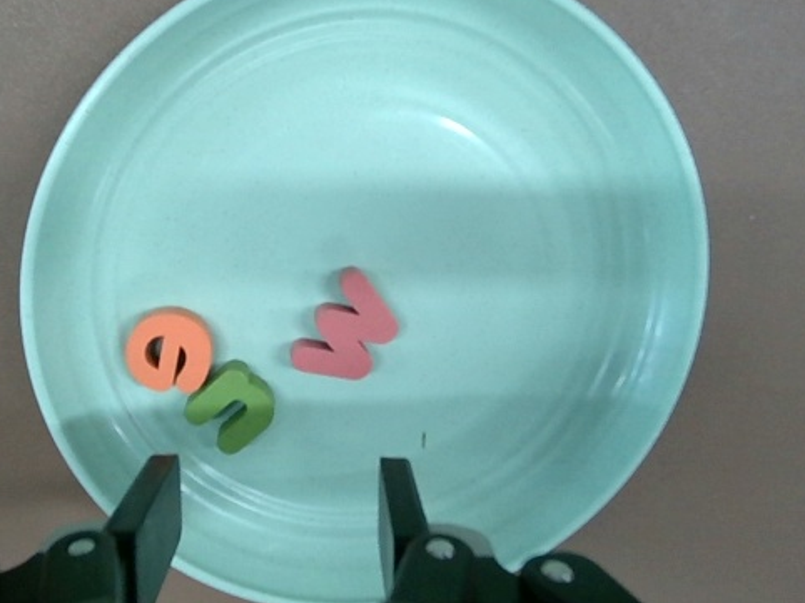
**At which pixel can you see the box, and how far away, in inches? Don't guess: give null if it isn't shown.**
null

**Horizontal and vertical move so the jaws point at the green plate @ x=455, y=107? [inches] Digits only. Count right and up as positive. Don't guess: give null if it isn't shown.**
(2.0, 4.0)

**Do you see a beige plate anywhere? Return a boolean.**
False

